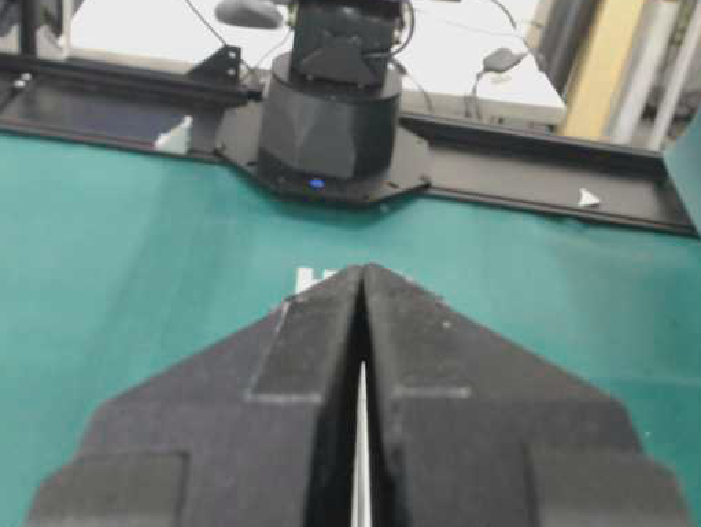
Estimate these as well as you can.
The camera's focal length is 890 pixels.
- Work out whether the surface at (509, 371) or the surface at (693, 492) is the more distant one.
- The surface at (693, 492) is the more distant one.
- What is the distance between the camera and the surface at (161, 10)?
- I'd estimate 122.0 cm.
- Is it the case that the surface at (661, 203) is closer to the camera than the surface at (302, 272)? (yes/no)
- no
- What's the camera depth reading for the surface at (546, 323)?
- About 68.0 cm from the camera.
- Is the surface at (143, 111) in excess of 40 cm from the lens? (yes/no)
- yes
- How far is the surface at (661, 203) to the surface at (509, 371)?
- 86.5 cm or so.
- Kindly provide the distance between the surface at (161, 10) and the surface at (143, 111).
- Just about 38.9 cm.
- Can you measure the surface at (546, 323) to the surface at (302, 272)?
- 19.1 cm or so.
